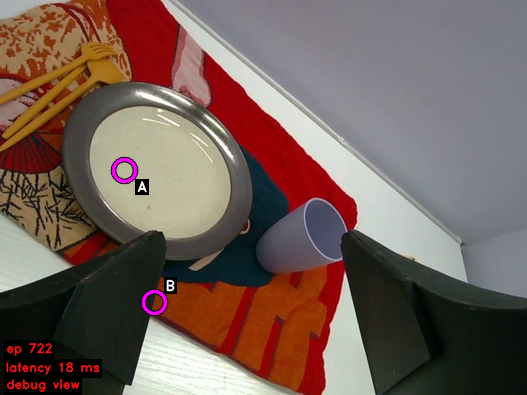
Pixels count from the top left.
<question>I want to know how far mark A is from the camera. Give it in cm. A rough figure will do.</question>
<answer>34 cm</answer>
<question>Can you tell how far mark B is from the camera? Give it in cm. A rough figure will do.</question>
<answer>32 cm</answer>
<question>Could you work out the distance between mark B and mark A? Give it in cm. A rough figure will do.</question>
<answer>14 cm</answer>
